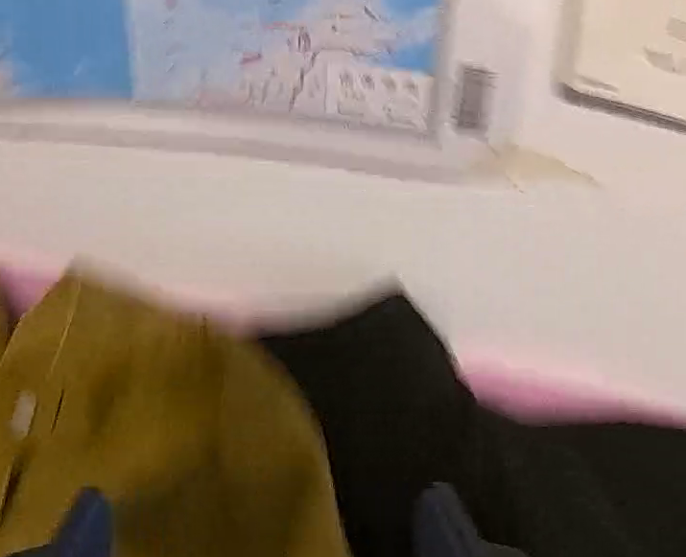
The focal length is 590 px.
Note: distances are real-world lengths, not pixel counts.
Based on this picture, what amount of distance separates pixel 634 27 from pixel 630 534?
18.5cm

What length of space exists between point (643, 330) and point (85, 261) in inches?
10.95

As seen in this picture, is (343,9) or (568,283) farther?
(568,283)

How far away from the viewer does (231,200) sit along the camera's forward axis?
257mm

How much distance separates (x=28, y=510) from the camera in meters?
0.225

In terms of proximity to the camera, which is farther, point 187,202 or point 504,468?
point 187,202

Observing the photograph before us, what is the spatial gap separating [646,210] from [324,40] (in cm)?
13.8

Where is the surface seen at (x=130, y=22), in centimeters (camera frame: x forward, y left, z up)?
(21.7, 8.2, 10.8)

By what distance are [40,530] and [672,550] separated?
26.7cm

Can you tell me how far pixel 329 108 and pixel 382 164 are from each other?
30mm

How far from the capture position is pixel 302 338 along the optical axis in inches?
10.56

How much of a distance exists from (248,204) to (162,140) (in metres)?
0.047

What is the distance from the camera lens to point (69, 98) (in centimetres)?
24.2

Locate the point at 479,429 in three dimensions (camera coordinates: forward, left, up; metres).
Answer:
(0.219, -0.053, -0.056)

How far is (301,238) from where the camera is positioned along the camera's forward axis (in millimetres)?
260

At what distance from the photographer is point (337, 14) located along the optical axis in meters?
0.202

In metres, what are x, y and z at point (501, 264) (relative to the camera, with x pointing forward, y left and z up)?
(0.244, -0.066, 0.007)

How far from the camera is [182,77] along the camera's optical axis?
227 mm

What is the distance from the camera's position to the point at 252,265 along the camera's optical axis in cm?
27.4

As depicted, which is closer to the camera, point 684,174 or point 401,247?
point 684,174

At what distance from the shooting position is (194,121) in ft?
0.782
